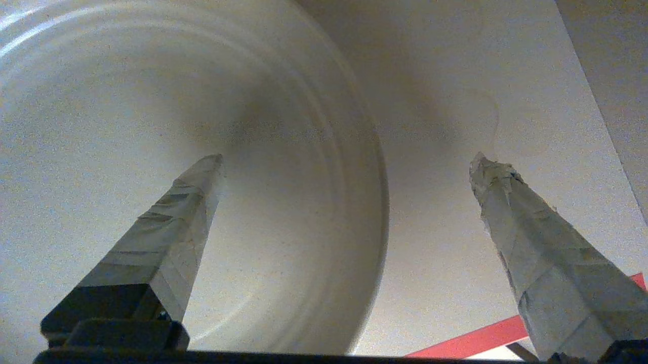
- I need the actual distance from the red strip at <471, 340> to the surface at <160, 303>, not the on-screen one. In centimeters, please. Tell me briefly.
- 12.3 cm
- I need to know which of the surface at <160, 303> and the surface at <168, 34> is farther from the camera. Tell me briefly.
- That would be the surface at <168, 34>.
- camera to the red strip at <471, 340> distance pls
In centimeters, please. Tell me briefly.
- Approximately 13.6 cm.
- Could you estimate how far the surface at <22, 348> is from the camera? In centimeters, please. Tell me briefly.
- That's 12.9 cm.
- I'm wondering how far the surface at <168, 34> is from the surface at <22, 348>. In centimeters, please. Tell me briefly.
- 14.2 cm
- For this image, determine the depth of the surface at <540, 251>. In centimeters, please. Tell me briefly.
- It's about 7.9 cm away.
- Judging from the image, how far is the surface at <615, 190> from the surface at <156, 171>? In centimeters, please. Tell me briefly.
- I get 20.3 cm.
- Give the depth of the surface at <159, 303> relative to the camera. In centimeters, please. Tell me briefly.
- Roughly 7.5 cm.
